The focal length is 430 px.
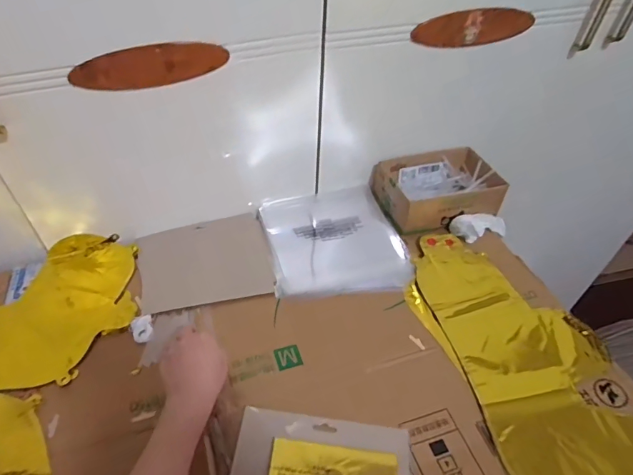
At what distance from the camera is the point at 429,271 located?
26.60 inches

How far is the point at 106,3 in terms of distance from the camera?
0.603 meters

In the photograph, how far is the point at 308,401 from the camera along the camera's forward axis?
0.520 m

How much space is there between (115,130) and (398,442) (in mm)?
582

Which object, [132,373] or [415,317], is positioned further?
[415,317]

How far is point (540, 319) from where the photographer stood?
61.5 cm

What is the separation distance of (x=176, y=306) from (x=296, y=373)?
0.196 metres

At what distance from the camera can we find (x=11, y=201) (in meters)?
0.592

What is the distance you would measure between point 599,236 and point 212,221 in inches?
50.95

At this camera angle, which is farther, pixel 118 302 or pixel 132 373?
pixel 118 302

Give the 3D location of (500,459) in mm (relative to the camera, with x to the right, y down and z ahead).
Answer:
(209, 255, 487)

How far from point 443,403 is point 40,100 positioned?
65.5 centimetres

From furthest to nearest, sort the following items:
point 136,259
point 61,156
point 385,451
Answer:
1. point 136,259
2. point 61,156
3. point 385,451

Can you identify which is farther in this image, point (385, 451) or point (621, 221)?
point (621, 221)

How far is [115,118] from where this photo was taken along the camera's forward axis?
632mm

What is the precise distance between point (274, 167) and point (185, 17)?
26.0cm

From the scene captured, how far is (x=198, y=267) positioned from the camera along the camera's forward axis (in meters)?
0.661

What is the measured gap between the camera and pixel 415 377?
546mm

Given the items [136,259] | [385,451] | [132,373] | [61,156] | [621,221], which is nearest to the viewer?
[385,451]

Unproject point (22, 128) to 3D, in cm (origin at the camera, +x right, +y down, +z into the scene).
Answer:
(-39.3, -14.4, 55.8)

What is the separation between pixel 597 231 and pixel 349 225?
1084 mm

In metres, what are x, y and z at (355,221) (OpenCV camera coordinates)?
(0.066, -0.026, 0.759)

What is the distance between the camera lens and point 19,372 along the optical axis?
0.513m
